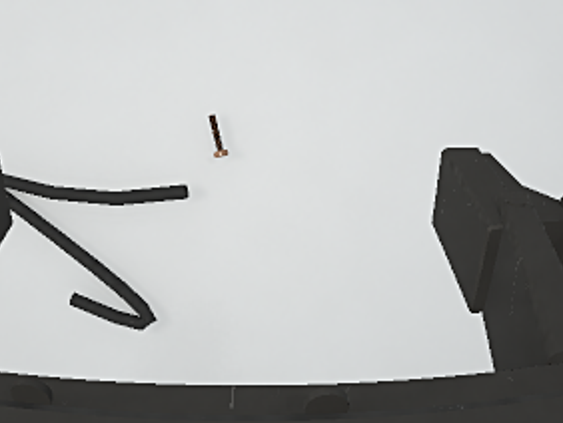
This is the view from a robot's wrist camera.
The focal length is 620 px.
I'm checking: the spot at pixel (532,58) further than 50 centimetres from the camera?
no

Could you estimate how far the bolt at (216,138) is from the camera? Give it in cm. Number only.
23.6

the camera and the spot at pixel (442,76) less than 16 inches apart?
yes

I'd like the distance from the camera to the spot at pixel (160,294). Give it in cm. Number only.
24.6

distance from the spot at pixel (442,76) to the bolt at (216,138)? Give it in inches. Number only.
3.6

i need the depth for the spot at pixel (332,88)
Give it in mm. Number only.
236

